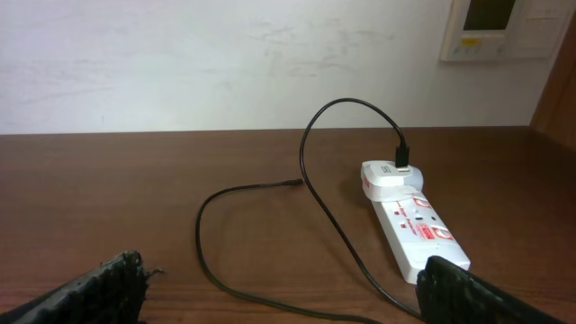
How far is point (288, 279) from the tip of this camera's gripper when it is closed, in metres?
0.218

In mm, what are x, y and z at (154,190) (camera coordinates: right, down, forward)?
(-194, 43, 432)

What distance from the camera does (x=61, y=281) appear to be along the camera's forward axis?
0.961ft

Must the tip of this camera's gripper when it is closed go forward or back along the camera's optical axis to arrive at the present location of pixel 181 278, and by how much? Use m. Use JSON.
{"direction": "forward", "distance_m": 0.201}

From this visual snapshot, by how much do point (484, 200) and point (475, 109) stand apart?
0.304m

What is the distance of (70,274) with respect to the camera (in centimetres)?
30.1

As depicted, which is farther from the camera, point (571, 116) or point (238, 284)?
point (571, 116)

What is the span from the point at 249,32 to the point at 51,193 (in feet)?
1.353

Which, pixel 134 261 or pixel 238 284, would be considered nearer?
pixel 134 261

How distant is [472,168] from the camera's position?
483mm

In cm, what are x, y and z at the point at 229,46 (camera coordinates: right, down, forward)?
(-10.5, -21.4, 54.4)

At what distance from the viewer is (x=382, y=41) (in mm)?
552

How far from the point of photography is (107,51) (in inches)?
21.22

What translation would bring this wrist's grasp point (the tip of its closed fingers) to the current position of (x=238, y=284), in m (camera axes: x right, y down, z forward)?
(-0.047, 0.088, 0.195)

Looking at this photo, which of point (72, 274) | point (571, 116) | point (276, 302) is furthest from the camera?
point (571, 116)

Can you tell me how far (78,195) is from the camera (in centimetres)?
42.1

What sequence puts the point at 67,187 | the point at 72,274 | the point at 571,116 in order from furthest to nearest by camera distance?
1. the point at 571,116
2. the point at 67,187
3. the point at 72,274

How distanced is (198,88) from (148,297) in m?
0.410

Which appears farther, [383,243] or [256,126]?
[256,126]

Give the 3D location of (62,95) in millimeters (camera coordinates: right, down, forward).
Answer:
(-441, -129, 573)

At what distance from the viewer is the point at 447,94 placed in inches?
23.93

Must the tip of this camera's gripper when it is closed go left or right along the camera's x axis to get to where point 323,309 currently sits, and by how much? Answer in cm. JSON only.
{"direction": "right", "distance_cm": 3.5}

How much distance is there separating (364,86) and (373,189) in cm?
29.9

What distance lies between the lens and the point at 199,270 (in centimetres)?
30.4

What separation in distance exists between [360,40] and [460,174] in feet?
0.972

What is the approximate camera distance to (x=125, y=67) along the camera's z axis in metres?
0.553

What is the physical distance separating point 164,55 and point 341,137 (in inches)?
14.80
